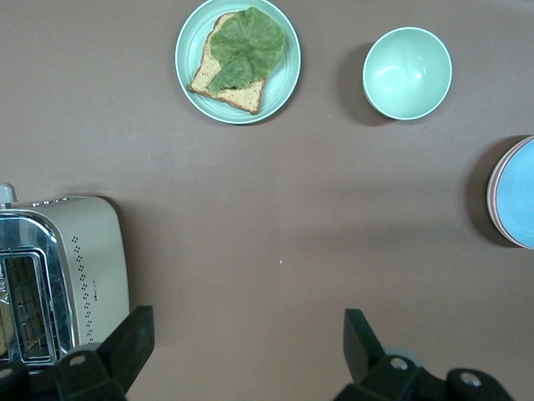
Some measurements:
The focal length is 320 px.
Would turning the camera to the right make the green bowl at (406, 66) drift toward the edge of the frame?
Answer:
no
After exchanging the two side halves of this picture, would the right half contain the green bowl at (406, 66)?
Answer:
no
